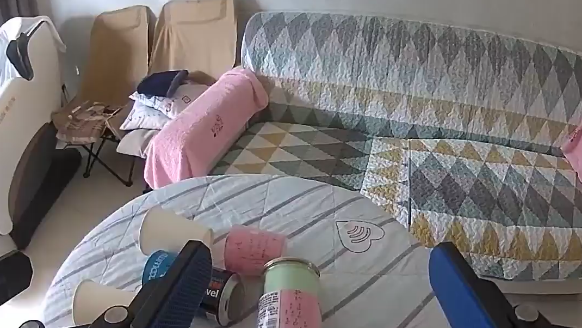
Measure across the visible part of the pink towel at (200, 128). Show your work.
Physical size ≈ 21.1 cm
Edges: (184, 110), (224, 154)
Size in pixels = √((224 − 184)² + (154 − 110)²) = 59 px
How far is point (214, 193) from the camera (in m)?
0.541
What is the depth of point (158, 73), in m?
1.468
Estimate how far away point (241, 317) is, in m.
0.360
